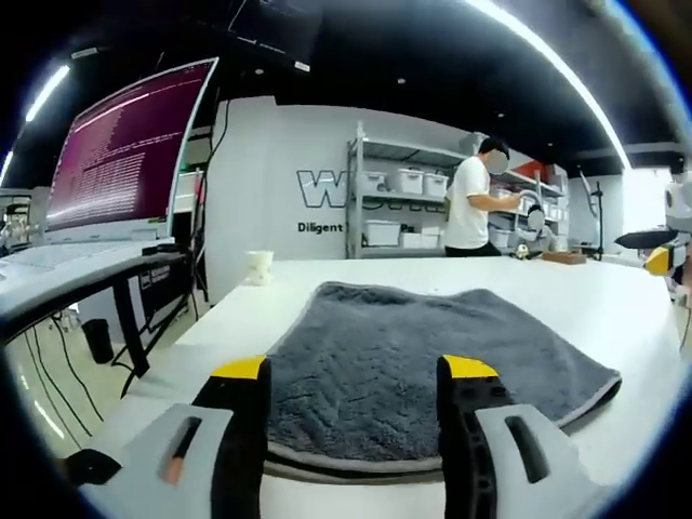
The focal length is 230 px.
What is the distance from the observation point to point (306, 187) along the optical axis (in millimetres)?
2649

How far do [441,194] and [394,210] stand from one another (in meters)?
0.733

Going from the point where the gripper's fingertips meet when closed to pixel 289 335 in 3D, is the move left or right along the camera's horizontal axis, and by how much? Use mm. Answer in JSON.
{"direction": "left", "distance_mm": 74}

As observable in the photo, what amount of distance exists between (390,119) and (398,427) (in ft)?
11.169

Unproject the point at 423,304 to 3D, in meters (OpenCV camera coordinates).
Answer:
(0.125, 0.078, 0.370)

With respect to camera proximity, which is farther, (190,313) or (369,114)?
(369,114)

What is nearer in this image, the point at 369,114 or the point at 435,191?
the point at 435,191

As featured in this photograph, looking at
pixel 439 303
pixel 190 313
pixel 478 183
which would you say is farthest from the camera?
pixel 190 313

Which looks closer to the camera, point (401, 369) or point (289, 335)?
point (401, 369)

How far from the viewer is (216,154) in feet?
7.171

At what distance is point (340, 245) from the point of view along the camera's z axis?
2827 millimetres

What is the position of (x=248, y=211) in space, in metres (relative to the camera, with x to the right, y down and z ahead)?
(-1.188, -0.550, 2.437)

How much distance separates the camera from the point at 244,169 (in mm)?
2347

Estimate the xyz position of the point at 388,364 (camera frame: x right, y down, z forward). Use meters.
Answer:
(0.039, 0.107, 0.210)

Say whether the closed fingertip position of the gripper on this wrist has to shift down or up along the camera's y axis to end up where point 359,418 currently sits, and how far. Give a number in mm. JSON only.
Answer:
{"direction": "down", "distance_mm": 64}

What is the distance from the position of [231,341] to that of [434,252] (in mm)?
2653

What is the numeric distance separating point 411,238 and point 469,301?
2318mm

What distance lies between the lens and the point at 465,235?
1359mm

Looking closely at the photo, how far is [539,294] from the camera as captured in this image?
42.0 cm

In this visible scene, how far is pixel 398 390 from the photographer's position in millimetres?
168

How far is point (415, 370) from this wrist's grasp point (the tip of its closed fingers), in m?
0.117

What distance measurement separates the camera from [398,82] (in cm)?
202.6

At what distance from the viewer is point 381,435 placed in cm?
11.8

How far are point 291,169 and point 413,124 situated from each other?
187.9 cm

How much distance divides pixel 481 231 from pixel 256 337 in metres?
1.488

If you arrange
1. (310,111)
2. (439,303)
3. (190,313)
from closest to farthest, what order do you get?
(439,303) < (190,313) < (310,111)

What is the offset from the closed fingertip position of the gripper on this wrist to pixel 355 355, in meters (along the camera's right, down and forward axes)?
(0.008, 0.052, 0.102)
